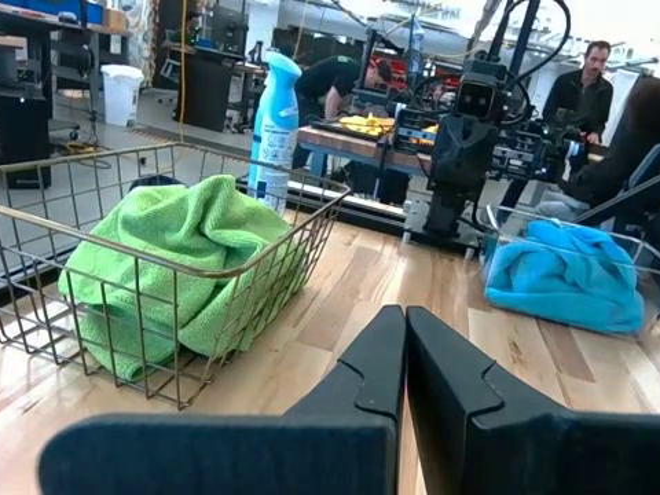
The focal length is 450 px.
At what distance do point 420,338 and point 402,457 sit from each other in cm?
26.8

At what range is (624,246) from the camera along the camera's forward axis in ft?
2.045

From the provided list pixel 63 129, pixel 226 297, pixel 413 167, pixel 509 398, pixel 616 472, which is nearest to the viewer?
pixel 616 472

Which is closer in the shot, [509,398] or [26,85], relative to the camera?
[509,398]

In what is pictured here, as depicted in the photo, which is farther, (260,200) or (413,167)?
(413,167)

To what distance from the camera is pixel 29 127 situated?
303.1cm

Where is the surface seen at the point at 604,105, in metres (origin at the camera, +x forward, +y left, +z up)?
(3.463, -2.252, 1.170)

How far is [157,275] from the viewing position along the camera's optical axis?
335mm

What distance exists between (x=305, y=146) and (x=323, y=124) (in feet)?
0.758

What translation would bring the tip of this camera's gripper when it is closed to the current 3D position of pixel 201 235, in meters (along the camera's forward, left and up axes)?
(0.264, 0.123, 0.029)

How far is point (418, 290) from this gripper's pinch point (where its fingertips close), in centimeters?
47.9

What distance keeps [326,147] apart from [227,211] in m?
1.492

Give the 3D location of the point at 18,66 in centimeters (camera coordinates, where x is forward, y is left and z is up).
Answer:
(363.8, 239.9, 139.9)

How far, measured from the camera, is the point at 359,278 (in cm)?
58.2

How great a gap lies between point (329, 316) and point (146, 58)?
5.843m

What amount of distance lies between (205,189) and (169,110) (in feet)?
18.676

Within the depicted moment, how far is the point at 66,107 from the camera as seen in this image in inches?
198.95

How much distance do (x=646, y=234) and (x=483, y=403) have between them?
2.617ft

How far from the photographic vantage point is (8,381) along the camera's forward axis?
32.6 cm

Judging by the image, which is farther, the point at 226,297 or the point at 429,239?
the point at 429,239

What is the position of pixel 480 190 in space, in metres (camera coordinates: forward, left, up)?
(0.698, -0.243, 0.092)

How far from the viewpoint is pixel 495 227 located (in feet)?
1.975

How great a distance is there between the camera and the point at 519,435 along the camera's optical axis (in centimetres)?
4.6

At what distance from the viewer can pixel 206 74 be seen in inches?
209.34

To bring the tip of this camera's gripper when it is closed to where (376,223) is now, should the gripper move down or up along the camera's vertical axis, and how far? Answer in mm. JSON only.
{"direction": "up", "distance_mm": 62}

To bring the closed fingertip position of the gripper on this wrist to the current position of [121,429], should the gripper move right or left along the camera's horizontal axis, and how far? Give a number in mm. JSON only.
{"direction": "left", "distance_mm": 36}

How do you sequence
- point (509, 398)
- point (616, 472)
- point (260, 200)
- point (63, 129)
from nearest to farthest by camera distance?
point (616, 472), point (509, 398), point (260, 200), point (63, 129)
